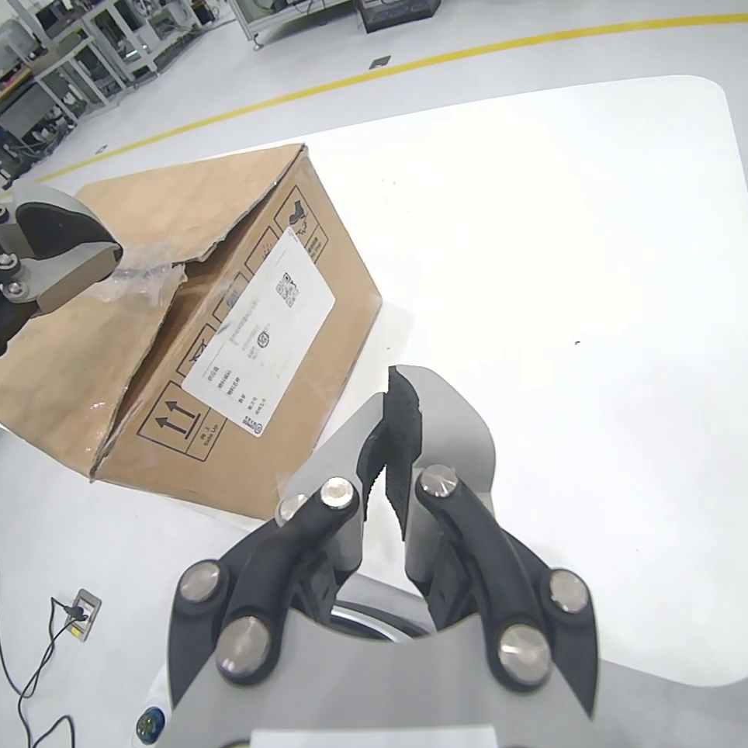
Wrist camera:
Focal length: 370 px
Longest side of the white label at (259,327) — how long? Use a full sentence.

The length of the white label at (259,327) is about 0.125 metres.

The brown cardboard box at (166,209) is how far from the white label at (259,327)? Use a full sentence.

From the white label at (259,327) to the brown cardboard box at (166,209) it is 0.125 metres.

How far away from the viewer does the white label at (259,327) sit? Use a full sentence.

From the lens, the white label at (259,327) is about 0.247 metres away.

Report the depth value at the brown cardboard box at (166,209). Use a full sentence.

Along the camera's viewing axis, the brown cardboard box at (166,209) is 0.271 metres out.

